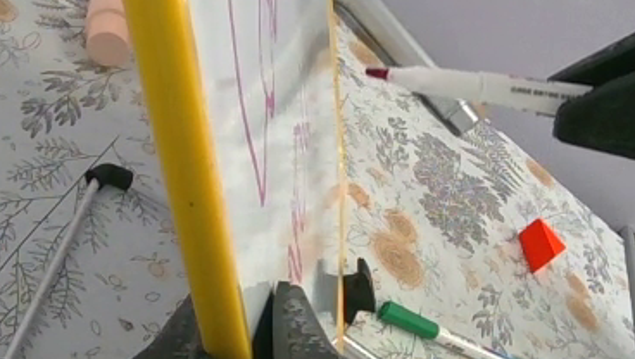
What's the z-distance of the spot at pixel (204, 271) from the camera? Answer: Approx. 9.2 centimetres.
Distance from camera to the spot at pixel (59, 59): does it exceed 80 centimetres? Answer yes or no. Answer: No.
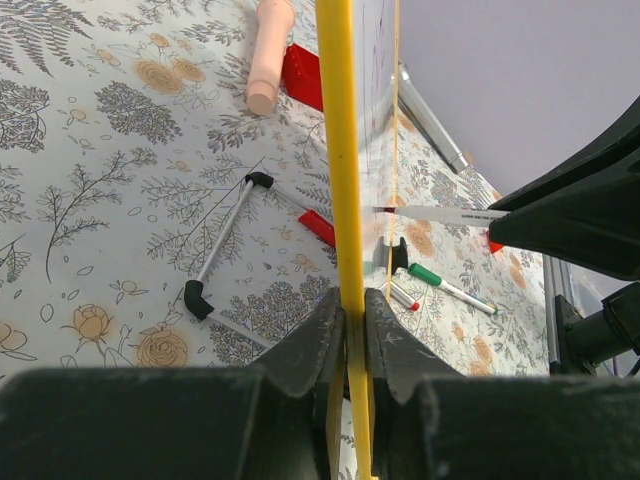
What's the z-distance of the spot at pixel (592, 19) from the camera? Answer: Approx. 65.4 centimetres.
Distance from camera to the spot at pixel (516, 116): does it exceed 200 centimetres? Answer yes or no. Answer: No.
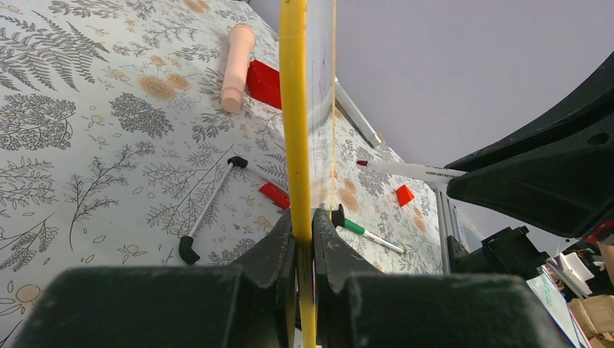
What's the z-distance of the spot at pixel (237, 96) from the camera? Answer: Approx. 42.8 centimetres.
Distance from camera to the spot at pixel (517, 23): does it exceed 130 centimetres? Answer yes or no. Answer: No.
